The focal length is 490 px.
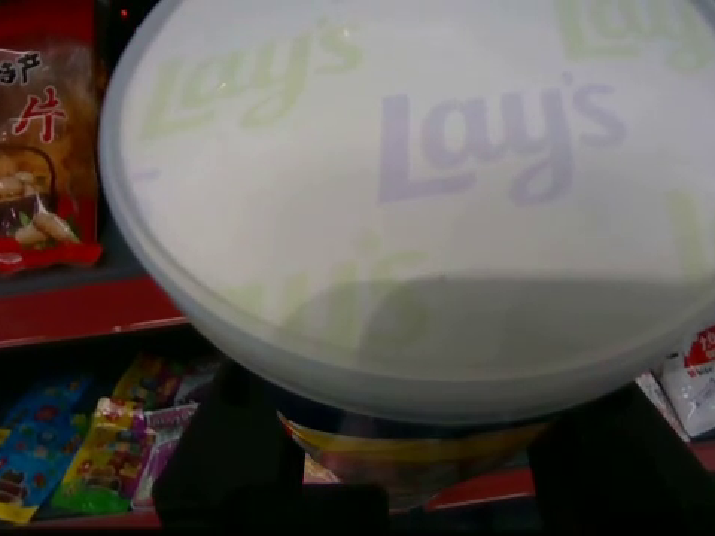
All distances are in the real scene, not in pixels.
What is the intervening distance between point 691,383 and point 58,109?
0.79m

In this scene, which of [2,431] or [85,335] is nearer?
[85,335]

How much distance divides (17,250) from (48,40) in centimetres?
19.2

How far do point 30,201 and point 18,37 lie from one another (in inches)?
6.56

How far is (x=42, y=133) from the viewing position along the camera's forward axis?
1.312 feet

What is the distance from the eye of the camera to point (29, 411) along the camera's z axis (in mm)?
779

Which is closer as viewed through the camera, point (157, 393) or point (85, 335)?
point (85, 335)

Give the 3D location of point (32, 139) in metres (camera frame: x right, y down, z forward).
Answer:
(-0.259, -0.103, 0.396)

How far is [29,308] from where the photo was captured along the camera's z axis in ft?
1.23

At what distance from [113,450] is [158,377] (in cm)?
12.6

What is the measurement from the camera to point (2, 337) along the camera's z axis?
37.8cm

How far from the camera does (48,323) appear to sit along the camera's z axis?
0.37 m

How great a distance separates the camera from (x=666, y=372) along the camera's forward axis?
642mm

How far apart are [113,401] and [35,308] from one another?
1.448 feet

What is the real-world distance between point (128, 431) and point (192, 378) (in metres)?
0.12

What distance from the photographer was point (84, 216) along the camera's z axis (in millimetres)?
393

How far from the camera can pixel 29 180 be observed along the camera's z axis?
1.256 ft

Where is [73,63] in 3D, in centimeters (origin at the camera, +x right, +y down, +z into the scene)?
(-24.9, -18.0, 43.6)

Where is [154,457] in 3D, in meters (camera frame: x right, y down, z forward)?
(-0.282, 0.265, 0.678)

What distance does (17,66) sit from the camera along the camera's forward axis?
425 mm

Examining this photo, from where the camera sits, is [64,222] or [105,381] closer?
[64,222]
